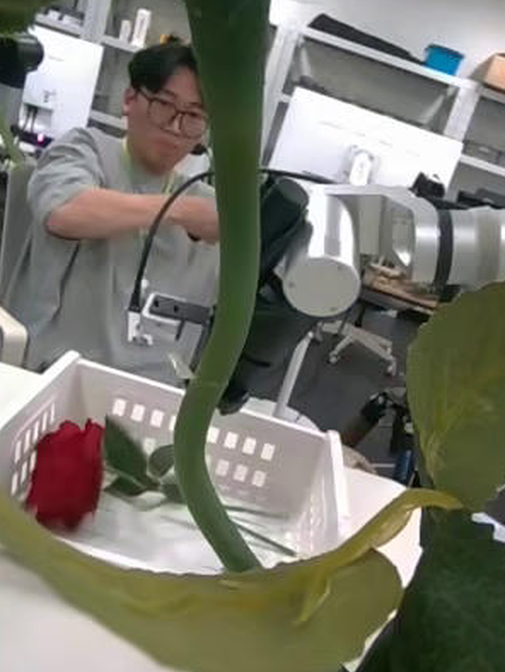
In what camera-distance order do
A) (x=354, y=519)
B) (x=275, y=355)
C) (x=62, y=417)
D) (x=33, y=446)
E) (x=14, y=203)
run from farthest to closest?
1. (x=14, y=203)
2. (x=354, y=519)
3. (x=62, y=417)
4. (x=33, y=446)
5. (x=275, y=355)

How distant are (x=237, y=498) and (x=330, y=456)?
0.457 feet

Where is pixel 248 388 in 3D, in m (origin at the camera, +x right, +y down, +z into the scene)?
(-0.004, 0.052, 0.673)

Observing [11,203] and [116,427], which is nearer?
[116,427]

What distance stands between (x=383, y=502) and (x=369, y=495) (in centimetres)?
2.2

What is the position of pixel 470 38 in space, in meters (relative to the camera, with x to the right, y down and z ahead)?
(1.812, -2.484, 5.517)

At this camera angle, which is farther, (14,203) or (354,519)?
(14,203)

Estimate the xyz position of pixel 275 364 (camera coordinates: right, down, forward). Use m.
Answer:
(0.023, 0.028, 0.655)

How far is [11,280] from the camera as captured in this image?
1482mm

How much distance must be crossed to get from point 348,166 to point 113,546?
2216mm

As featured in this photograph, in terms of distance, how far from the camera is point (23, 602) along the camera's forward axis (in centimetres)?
60.6

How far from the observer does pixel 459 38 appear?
217.99 inches

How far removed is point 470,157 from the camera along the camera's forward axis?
5216 millimetres

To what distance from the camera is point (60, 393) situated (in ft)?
2.664

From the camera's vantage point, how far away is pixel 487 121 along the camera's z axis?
5.483 meters

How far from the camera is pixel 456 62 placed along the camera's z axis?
5479 mm

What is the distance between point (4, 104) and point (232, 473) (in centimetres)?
169.1

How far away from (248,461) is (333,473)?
0.148 m

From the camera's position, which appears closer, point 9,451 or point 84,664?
point 84,664

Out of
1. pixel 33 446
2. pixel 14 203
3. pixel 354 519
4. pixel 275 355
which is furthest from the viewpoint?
pixel 14 203

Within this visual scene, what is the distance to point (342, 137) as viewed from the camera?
2.711m

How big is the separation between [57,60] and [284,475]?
2507 millimetres

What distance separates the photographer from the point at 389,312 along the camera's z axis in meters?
4.901
